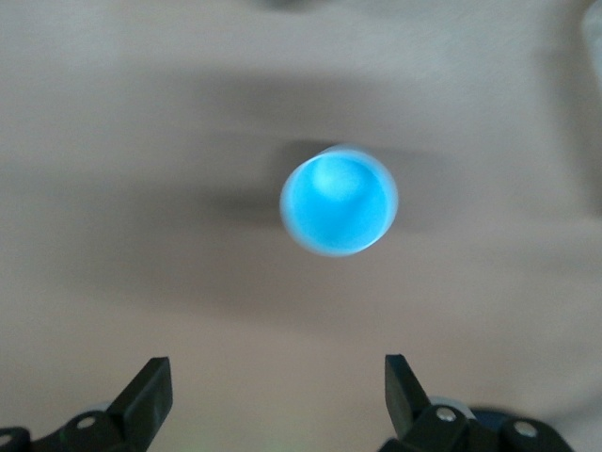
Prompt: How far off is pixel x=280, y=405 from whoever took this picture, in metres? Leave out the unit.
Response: 0.459

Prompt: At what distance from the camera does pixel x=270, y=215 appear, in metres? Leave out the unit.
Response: 0.363

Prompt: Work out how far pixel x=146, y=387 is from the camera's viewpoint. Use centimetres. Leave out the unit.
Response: 12.6

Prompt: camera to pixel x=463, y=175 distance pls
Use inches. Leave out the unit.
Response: 12.7

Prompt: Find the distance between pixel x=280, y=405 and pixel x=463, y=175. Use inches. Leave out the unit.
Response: 13.7

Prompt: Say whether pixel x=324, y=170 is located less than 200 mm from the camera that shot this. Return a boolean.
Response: False

